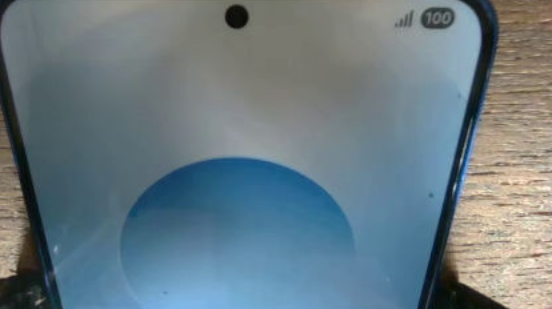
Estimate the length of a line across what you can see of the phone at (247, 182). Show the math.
Actual span: about 7.8 cm
Opposite edges: (22, 182), (460, 182)
Span in pixels = 460 - 22 = 438 px
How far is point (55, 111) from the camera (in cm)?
7.1
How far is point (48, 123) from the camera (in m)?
0.072
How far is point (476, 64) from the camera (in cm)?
6.7
